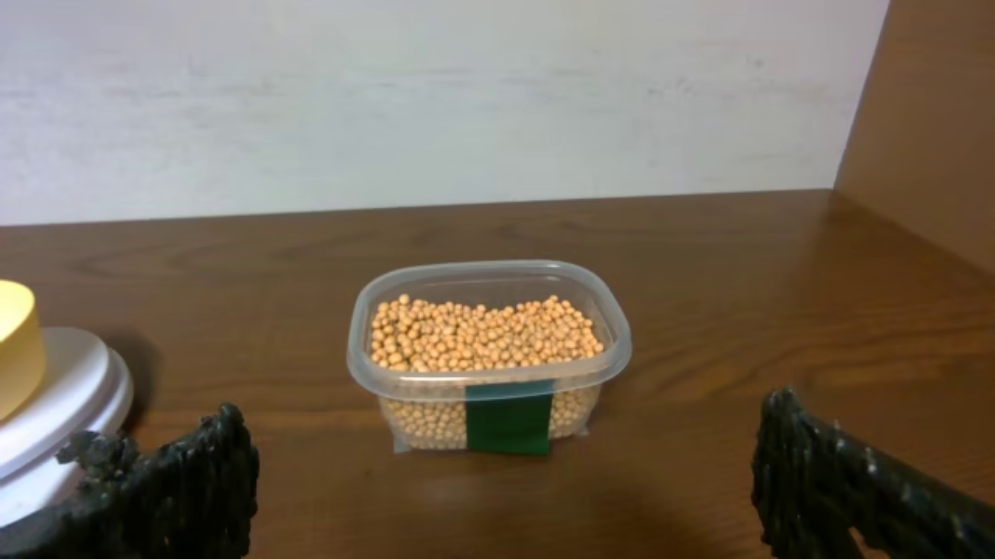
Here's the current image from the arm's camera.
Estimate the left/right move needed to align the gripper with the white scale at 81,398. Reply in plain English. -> The lateral shift required before the jaws line up with the white scale at 81,398 is 24 centimeters to the left.
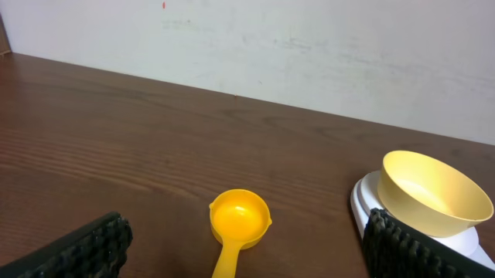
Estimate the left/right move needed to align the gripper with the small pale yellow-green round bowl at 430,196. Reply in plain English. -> The lateral shift required before the jaws line up with the small pale yellow-green round bowl at 430,196 is 25 centimeters to the right.
